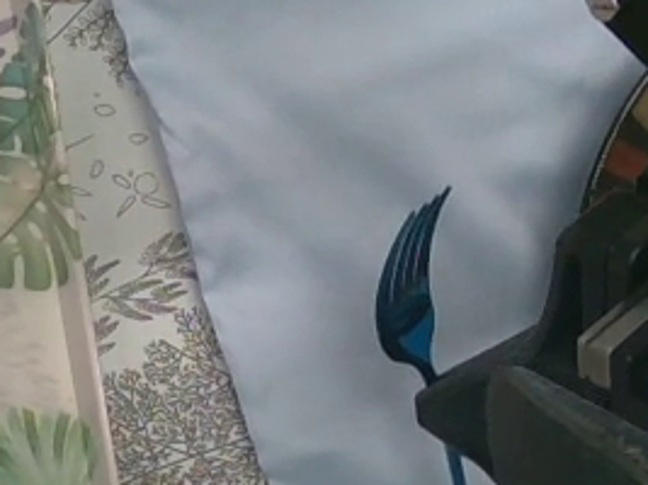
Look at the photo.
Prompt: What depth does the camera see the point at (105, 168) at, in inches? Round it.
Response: 13 inches

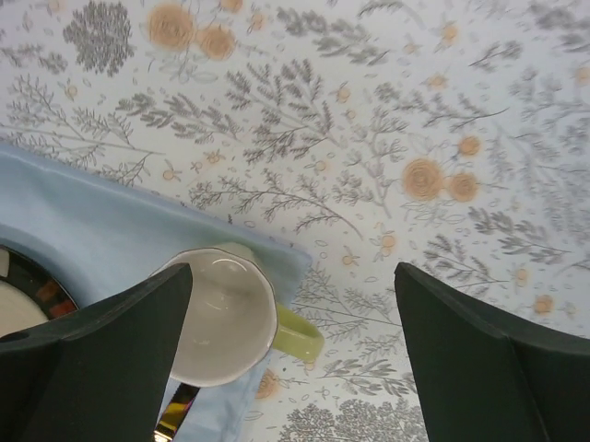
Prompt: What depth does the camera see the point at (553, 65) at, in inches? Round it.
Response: 13 inches

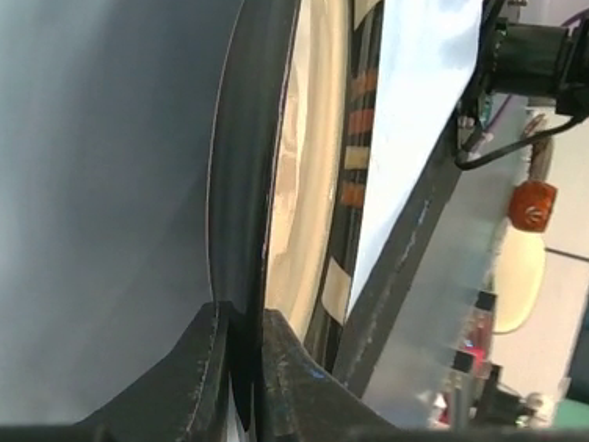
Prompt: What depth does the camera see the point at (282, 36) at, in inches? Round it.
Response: 5 inches

